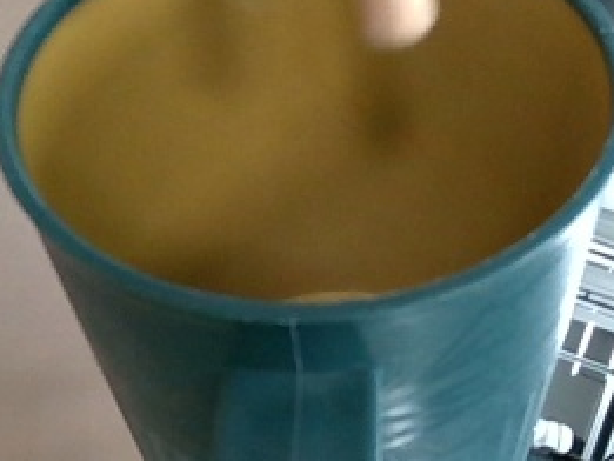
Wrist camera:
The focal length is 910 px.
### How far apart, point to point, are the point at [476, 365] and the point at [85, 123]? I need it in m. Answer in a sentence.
Taking depth into account, the point at [476, 365] and the point at [85, 123] are 0.069 m apart.

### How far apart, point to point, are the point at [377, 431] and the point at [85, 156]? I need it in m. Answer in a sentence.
Taking depth into account, the point at [377, 431] and the point at [85, 156] are 0.066 m apart.

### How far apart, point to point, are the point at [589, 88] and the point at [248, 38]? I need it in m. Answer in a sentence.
Taking depth into account, the point at [589, 88] and the point at [248, 38] are 0.057 m apart.

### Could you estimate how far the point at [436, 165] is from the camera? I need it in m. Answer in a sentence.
Along the camera's viewing axis, the point at [436, 165] is 0.168 m out.

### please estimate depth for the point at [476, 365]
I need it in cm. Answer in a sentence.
The point at [476, 365] lies at roughly 11.3 cm from the camera.

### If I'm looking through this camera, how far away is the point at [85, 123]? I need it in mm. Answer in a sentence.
The point at [85, 123] is at a depth of 140 mm.

